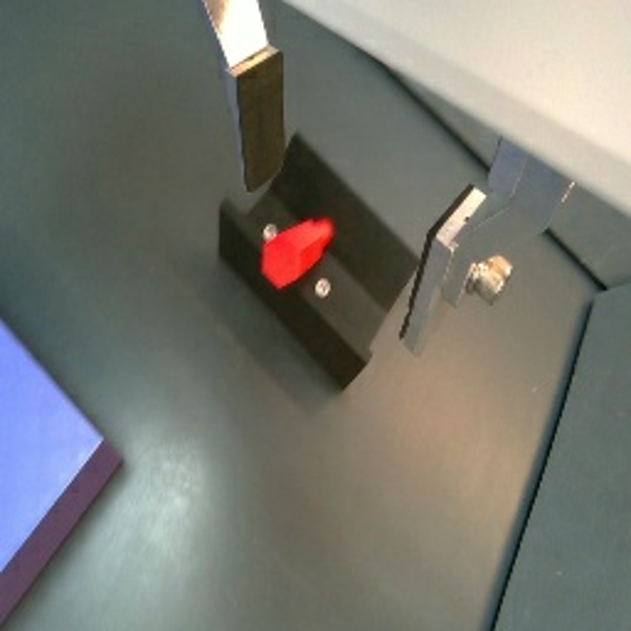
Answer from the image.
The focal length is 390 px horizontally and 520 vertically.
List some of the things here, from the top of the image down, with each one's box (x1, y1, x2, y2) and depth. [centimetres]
1. black metal bracket: [219, 136, 419, 387]; 28.8 cm
2. red plastic piece: [261, 219, 335, 288]; 20.3 cm
3. blue box: [0, 323, 121, 624]; 17.8 cm

